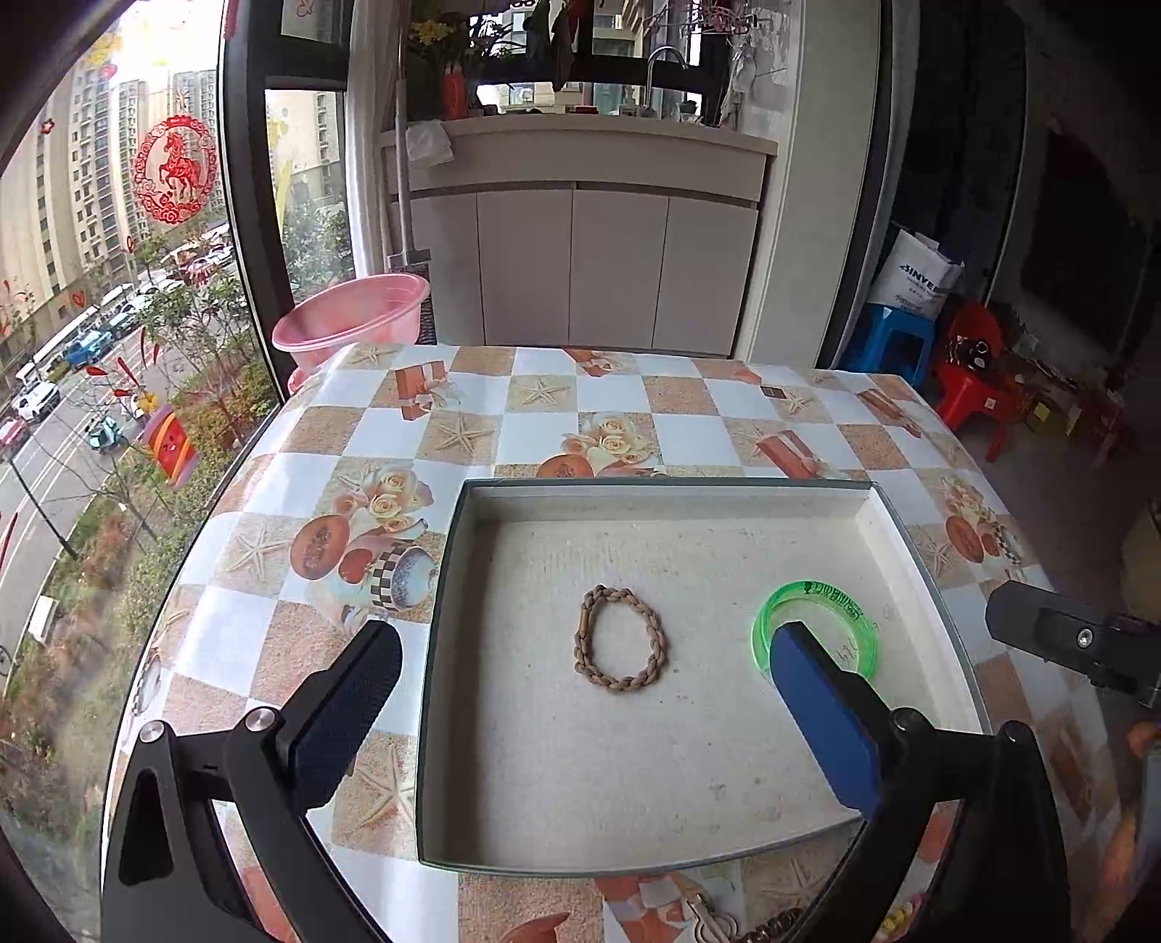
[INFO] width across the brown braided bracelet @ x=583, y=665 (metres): 0.047
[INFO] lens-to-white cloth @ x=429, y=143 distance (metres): 0.920
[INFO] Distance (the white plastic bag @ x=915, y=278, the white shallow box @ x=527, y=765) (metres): 1.693
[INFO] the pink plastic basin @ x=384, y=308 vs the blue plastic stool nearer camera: pink plastic basin
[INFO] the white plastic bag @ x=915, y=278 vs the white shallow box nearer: white shallow box
